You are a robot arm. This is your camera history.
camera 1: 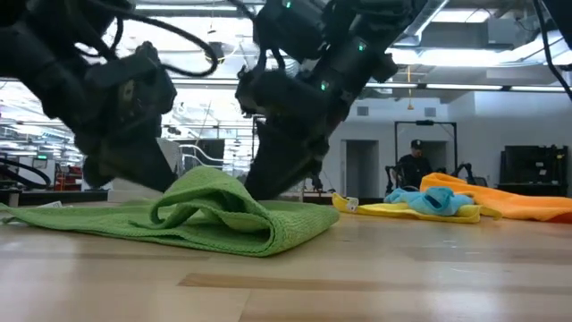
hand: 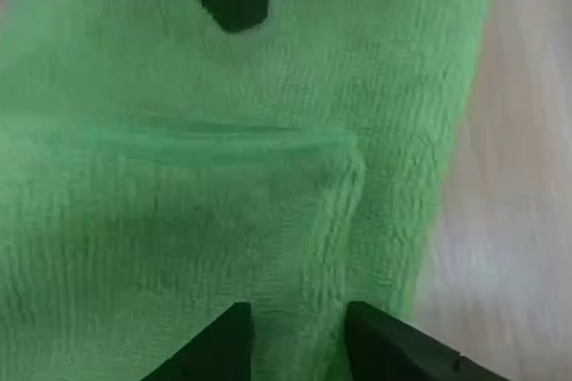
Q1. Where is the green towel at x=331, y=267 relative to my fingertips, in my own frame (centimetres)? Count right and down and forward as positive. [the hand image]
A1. [0.8, -1.1, 0.4]

